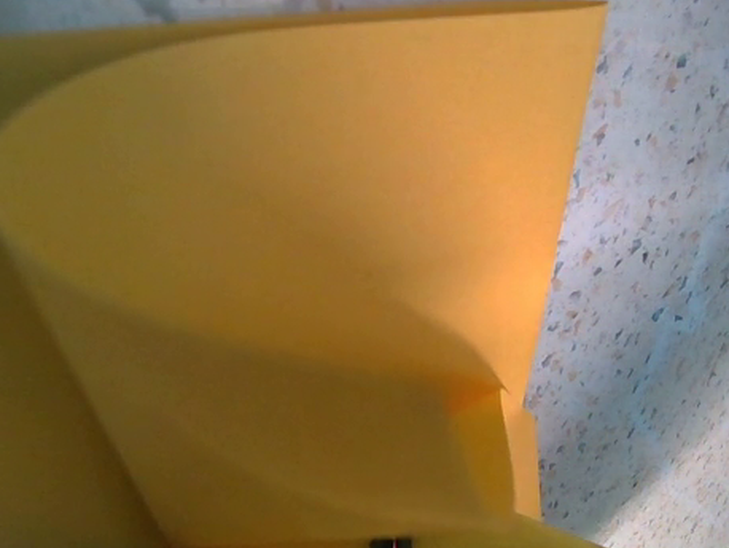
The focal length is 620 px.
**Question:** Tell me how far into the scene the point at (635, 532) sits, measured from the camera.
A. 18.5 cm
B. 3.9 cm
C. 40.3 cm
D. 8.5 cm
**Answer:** A

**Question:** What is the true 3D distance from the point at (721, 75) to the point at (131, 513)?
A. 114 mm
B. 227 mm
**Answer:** A

